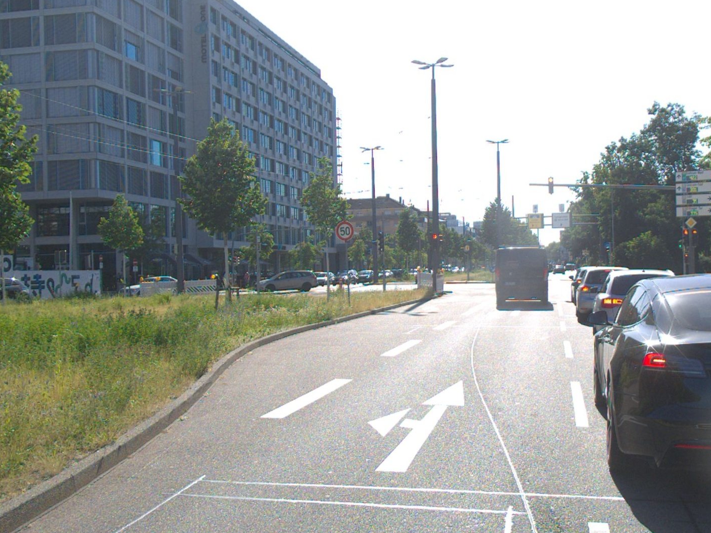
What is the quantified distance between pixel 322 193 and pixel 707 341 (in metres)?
28.1

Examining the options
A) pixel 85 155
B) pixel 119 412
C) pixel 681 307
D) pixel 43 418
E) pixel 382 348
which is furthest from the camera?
pixel 85 155

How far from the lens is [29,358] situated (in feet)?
34.8

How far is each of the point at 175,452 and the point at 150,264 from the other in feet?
229

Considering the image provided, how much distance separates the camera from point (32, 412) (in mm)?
7232

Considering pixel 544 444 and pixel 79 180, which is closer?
pixel 544 444

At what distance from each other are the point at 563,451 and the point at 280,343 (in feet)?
33.6

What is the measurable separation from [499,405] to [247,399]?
292 centimetres

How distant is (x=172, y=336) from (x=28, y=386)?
4836 millimetres

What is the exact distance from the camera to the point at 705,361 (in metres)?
5.00

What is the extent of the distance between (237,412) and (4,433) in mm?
2628

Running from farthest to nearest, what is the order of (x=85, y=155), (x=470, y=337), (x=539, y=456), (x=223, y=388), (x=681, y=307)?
(x=85, y=155)
(x=470, y=337)
(x=223, y=388)
(x=539, y=456)
(x=681, y=307)

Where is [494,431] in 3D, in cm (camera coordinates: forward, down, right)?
(744, 146, 128)

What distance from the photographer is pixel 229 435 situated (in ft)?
24.9

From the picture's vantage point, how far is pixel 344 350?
14756 millimetres

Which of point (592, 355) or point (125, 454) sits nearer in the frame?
point (125, 454)

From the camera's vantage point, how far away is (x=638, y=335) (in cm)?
568

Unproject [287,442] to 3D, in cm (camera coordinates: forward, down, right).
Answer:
(743, 153, -61)

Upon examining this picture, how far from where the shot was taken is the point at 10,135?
529 inches

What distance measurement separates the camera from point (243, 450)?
6.95 metres

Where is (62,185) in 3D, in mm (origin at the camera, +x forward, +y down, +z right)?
(74085, -6906, -26056)

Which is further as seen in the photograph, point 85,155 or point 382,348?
point 85,155

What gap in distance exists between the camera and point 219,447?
7115 millimetres
